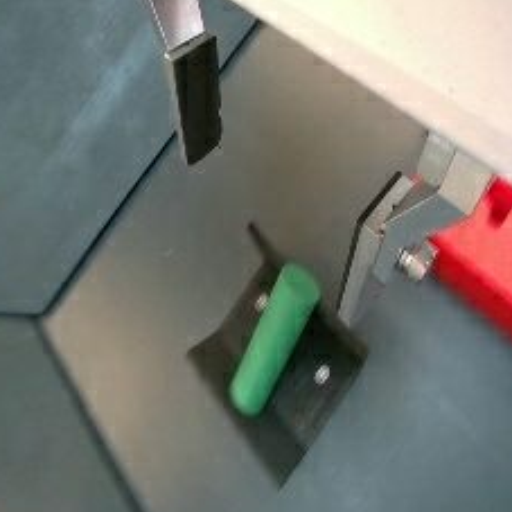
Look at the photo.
The peg located at 271,341 measures 3 centimetres across.
